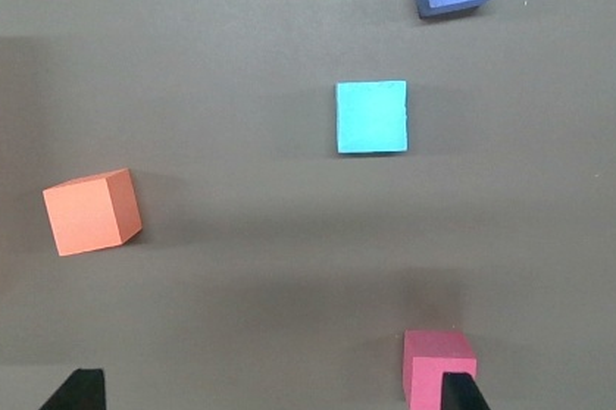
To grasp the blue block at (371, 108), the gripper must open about 5.9 cm.
